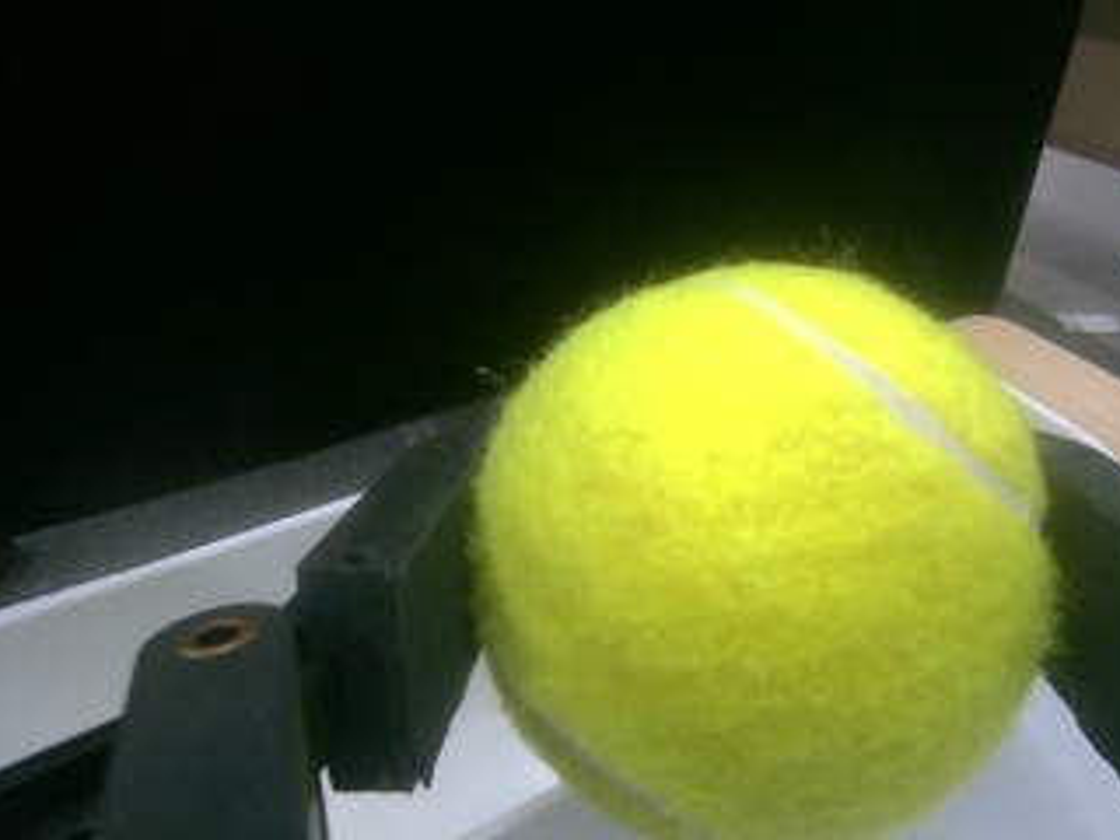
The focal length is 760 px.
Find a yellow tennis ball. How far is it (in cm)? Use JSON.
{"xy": [761, 540], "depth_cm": 6.7}
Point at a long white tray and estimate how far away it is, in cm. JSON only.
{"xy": [47, 652], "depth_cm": 16.2}
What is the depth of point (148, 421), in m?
0.832
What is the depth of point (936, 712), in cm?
7.3
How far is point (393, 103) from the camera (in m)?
0.763
